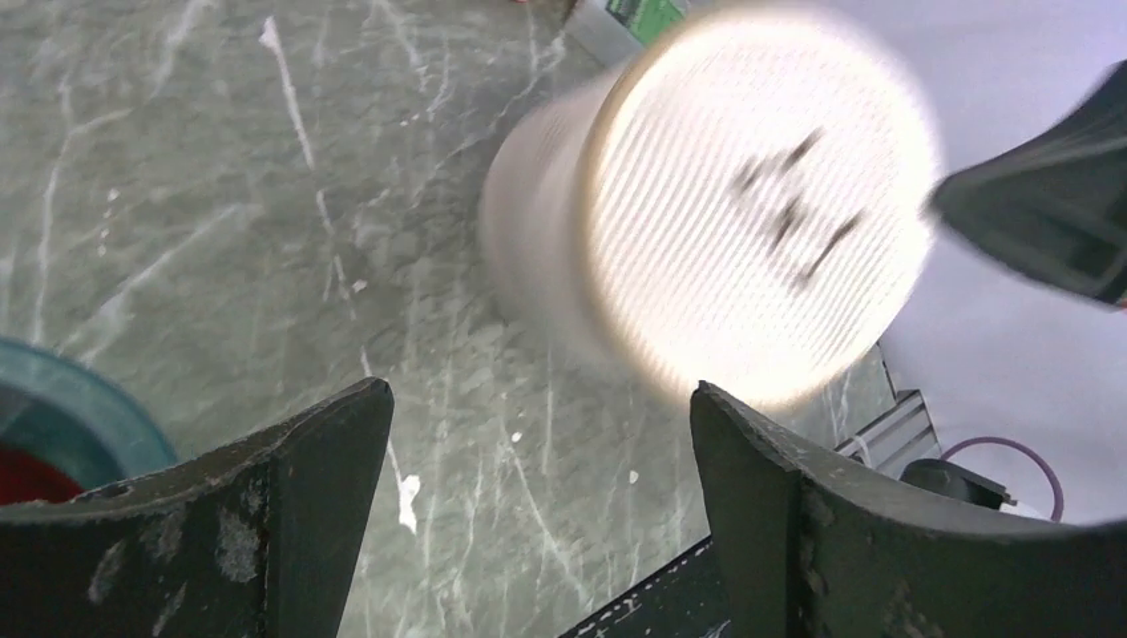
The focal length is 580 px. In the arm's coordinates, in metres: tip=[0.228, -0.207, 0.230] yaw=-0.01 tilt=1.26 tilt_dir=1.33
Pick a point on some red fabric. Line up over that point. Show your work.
Red fabric: at (33, 481)
Spot straight below the gripper: (325, 447)
Error right in the image ≈ -0.117 m
Error up in the image ≈ -0.023 m
Image right, in the arm's axes = (cos(yaw), sin(yaw)) = (cos(-0.01), sin(-0.01)) = (1.000, -0.010)
Image up, in the arm's axes = (-sin(yaw), cos(yaw)) = (0.010, 1.000)
Move = error right * image right + error up * image up = -0.117 * (1.000, -0.010) + (-0.023) * (0.010, 1.000) = (-0.117, -0.022) m
New position = tip + move = (0.228, -0.207) + (-0.117, -0.022) = (0.111, -0.229) m
Distance to move = sqrt((-0.117)^2 + (-0.022)^2) = 0.119 m
Lined up before the move (within 0.02 m)? 0.119 >= 0.02, so no
